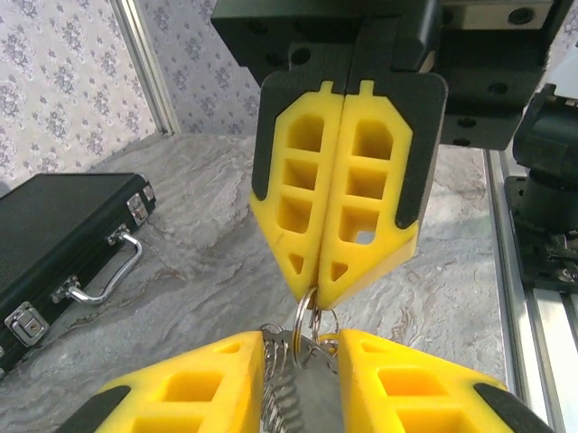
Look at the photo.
I need to know whether the black case located at <59, 218> is less than 10 inches from the hand's fingertips. Answer yes or no.
Answer:
No
